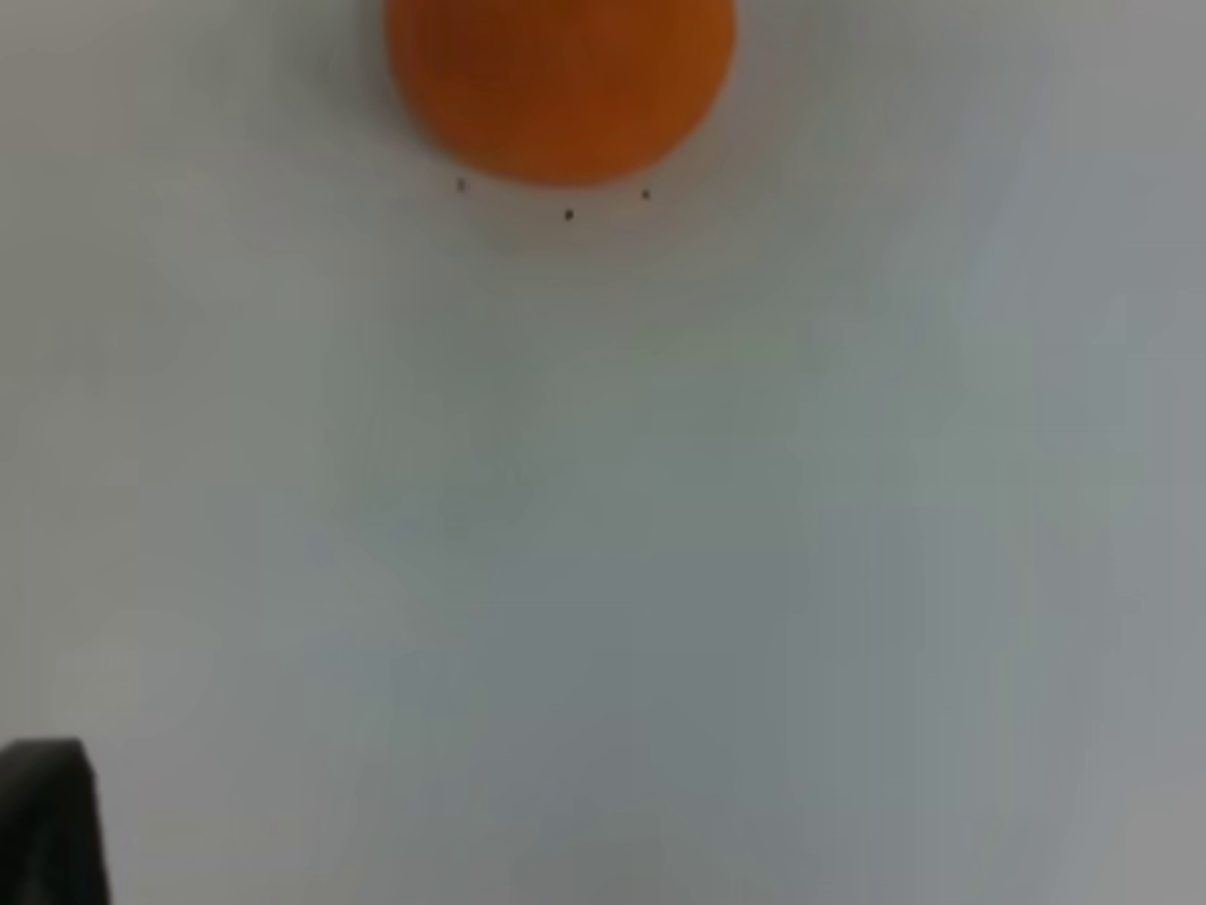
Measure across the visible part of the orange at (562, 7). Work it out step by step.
Real size ≈ 8.8 cm
Edge pixels: (387, 7), (734, 7)
Size in pixels = 734 - 387 = 347 px
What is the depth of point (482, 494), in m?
0.379
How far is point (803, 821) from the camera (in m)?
0.352
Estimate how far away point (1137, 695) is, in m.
0.360
